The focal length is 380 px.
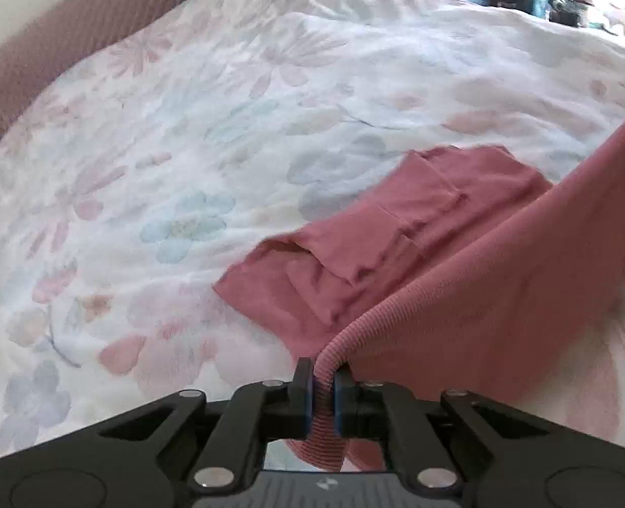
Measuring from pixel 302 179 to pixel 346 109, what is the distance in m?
0.187

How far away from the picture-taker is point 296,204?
52.2 centimetres

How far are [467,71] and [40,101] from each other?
1688 millimetres

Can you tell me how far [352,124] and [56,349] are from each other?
0.592m

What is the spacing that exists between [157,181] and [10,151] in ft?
3.852

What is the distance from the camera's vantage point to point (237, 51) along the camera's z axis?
41.68 inches

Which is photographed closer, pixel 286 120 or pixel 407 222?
pixel 407 222

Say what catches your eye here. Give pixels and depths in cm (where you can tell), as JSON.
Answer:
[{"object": "pink garment", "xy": [452, 263]}, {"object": "floral duvet", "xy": [173, 167], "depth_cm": 69.2}]

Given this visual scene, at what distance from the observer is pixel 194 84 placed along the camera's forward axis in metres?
0.962

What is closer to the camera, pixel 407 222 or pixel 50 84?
pixel 407 222

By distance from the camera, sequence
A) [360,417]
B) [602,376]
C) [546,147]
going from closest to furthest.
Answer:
1. [360,417]
2. [602,376]
3. [546,147]

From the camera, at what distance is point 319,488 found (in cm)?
5.6

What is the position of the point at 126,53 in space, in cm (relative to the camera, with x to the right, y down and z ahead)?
(-80.7, -87.5, 134.1)

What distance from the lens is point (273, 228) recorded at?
507mm

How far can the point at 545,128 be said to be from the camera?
0.487 m

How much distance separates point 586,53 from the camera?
572 mm

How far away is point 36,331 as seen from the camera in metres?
0.508

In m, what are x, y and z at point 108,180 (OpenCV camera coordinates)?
(-0.458, -0.170, 0.757)
